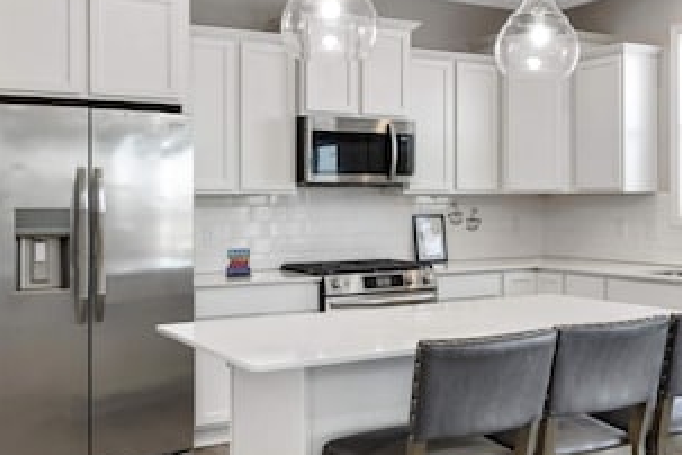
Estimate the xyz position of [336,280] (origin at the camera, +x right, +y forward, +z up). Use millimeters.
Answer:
(-18, 5254, -302)

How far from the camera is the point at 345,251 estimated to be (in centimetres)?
601

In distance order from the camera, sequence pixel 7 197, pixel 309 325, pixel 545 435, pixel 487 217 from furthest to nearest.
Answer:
1. pixel 487 217
2. pixel 7 197
3. pixel 309 325
4. pixel 545 435

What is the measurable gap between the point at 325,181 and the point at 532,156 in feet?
5.17

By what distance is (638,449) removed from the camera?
111 inches

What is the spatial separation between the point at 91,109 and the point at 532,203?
3519mm

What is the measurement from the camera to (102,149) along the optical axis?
14.7 ft

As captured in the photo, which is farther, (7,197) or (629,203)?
(629,203)

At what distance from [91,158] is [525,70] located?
85.7 inches

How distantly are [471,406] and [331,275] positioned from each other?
284cm

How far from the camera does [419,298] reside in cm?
550

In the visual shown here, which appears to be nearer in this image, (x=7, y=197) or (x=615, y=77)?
(x=7, y=197)

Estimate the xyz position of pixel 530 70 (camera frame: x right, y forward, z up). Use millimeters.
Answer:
(716, 3371, 592)

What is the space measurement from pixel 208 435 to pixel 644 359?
9.79 feet

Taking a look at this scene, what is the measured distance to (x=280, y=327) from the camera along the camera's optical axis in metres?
3.12

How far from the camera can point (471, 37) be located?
21.4ft

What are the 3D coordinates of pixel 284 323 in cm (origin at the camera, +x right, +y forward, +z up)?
(-19, 323, -33)

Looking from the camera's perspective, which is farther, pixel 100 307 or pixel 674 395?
pixel 100 307

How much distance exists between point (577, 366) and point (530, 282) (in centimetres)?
341

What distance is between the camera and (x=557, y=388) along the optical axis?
2612 mm

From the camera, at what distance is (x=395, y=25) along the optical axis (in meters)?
5.67

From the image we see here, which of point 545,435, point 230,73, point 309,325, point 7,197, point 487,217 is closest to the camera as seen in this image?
point 545,435

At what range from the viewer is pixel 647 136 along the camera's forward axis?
5787mm
